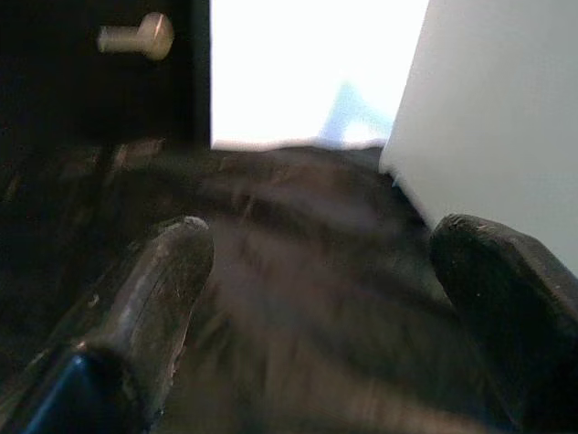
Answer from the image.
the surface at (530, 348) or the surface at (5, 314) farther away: the surface at (5, 314)
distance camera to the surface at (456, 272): 3.5 in
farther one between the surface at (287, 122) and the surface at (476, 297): the surface at (287, 122)
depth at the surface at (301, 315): 11.7 in
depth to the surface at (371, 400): 9.4 in
